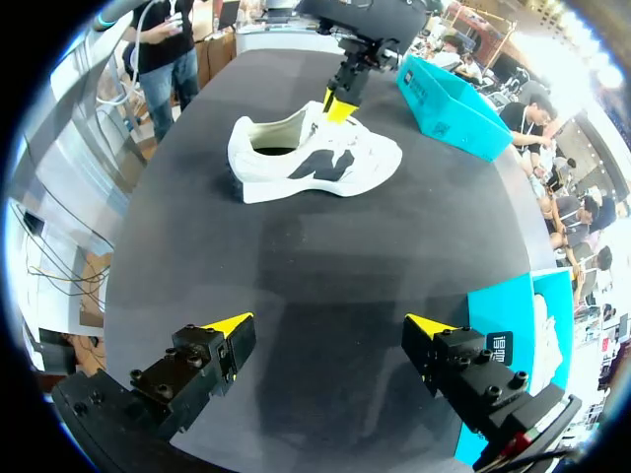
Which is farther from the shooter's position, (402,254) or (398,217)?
(398,217)

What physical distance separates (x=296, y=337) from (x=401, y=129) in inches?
20.02

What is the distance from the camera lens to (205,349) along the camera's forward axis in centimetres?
6.2

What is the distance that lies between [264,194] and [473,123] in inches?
21.57

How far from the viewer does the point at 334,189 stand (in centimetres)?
31.2

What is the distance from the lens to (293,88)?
1.470 ft

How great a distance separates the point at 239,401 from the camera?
0.193m

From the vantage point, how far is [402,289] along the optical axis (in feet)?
0.958

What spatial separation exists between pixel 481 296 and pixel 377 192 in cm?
25.9

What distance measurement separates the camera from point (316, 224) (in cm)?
30.6

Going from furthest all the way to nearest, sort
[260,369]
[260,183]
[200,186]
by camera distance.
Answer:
[200,186]
[260,183]
[260,369]

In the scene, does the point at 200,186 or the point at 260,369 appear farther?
the point at 200,186

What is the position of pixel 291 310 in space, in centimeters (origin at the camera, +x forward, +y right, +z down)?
(25.5, -4.9, 8.8)

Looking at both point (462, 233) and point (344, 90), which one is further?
point (462, 233)

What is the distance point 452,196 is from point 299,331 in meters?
0.400

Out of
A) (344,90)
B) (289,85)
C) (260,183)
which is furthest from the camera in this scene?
(289,85)

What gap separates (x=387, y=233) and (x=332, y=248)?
9.6 cm

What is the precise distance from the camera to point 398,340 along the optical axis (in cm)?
26.2

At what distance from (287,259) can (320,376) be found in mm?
166

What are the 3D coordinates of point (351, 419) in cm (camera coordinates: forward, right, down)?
(20.8, 3.0, 24.5)

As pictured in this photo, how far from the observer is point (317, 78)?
0.494 m

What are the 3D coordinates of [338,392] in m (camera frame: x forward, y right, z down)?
(0.222, 0.012, 0.199)

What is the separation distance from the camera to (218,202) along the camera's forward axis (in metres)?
0.290
